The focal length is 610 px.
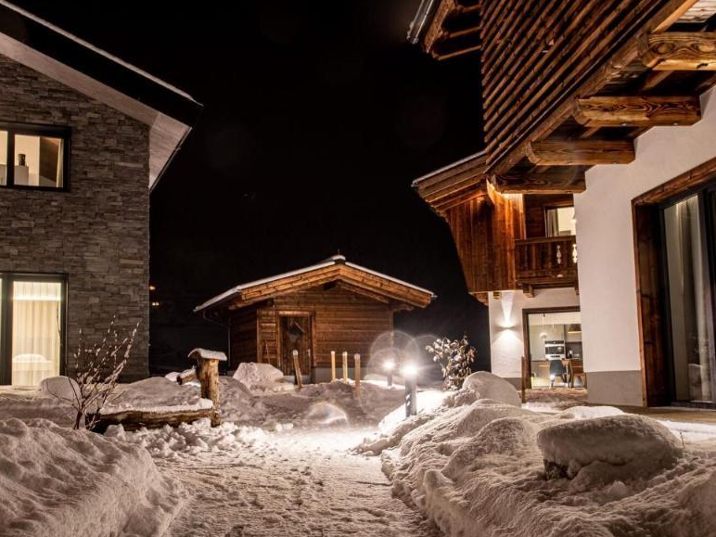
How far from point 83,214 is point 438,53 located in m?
7.03

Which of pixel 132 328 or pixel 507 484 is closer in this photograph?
pixel 507 484

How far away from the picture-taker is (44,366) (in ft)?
33.2

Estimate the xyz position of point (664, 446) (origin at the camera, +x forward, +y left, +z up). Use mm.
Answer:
(3092, -1485, -880)

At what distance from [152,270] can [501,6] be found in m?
35.0

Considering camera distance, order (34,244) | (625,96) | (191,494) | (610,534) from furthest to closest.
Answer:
(34,244) → (625,96) → (191,494) → (610,534)

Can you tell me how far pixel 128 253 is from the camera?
429 inches

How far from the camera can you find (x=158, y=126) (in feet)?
38.5

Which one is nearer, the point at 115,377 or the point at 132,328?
the point at 115,377

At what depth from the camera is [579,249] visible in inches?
366

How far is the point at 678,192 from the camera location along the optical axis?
706 centimetres

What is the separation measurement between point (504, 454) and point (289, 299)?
15.1 m

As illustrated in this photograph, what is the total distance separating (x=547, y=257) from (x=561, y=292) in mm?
1520

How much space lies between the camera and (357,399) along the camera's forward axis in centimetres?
1256

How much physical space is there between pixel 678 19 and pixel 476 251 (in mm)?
11948

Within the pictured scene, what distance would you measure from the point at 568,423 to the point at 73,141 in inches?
414

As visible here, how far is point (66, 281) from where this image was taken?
34.3 feet

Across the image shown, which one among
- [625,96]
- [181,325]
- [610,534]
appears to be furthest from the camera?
[181,325]

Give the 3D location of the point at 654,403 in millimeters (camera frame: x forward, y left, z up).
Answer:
(7297, -3376, -1580)

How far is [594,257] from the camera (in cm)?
868

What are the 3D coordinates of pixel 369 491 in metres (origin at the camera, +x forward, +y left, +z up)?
(4.90, -0.09, -1.83)

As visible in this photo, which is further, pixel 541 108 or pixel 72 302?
pixel 72 302

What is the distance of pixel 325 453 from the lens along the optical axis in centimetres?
704
